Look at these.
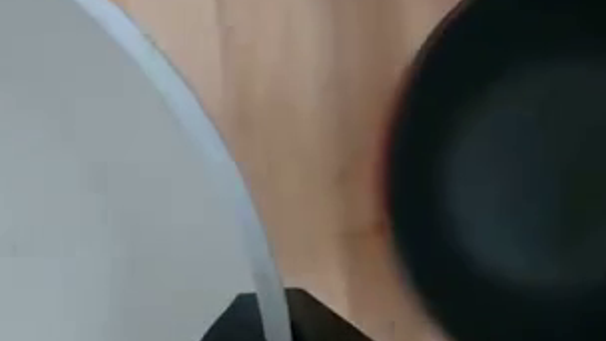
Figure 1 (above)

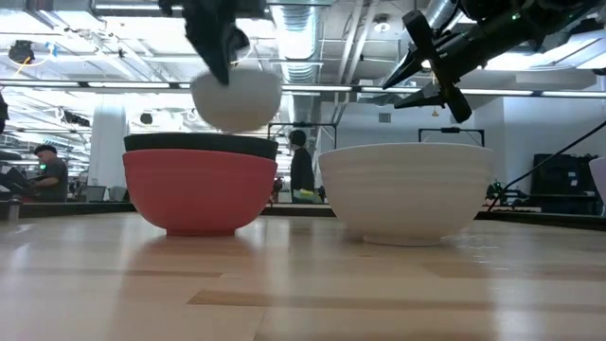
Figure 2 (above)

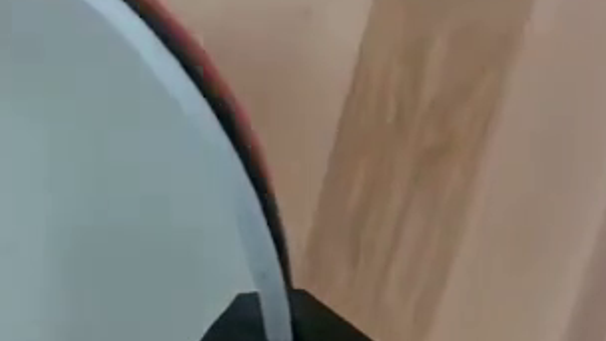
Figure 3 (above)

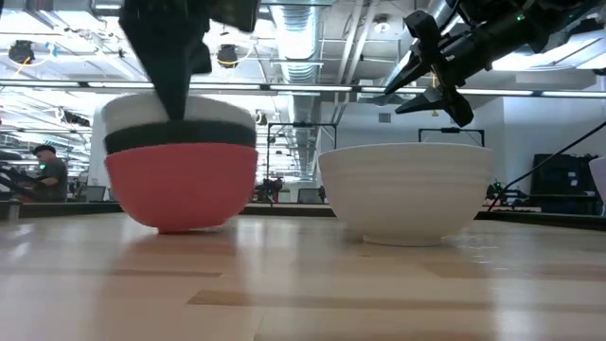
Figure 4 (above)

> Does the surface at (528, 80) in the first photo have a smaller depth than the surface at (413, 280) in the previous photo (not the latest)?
No
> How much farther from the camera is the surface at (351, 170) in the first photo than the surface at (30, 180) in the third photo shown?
0.185 m
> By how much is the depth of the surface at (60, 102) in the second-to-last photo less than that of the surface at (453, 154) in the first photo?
0.186 m
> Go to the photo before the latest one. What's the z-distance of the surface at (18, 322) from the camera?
0.127 m
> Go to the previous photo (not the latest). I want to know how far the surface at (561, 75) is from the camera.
0.210 m
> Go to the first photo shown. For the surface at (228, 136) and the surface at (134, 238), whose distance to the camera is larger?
The surface at (228, 136)
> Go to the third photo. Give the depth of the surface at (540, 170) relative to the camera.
0.213 m
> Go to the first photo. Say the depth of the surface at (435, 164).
0.294 m
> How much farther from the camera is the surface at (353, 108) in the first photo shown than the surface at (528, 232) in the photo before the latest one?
0.088 m
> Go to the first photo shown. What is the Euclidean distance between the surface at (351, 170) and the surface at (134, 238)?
0.191 m
